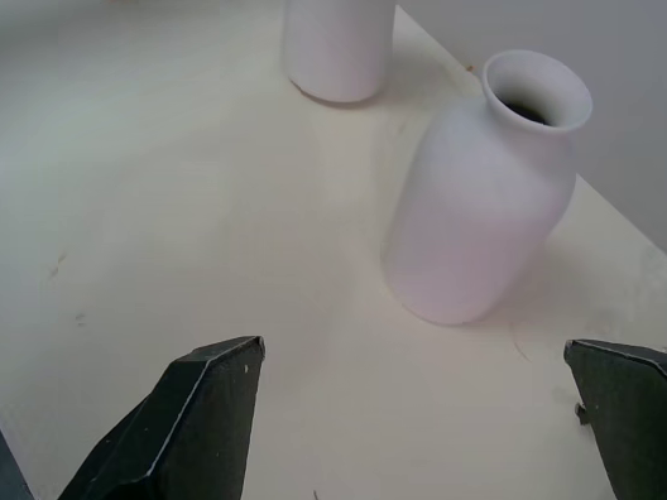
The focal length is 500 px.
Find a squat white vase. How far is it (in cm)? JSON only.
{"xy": [489, 186], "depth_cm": 21.8}
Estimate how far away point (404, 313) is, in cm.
30.6
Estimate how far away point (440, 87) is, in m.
0.42
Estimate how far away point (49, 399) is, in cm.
23.9
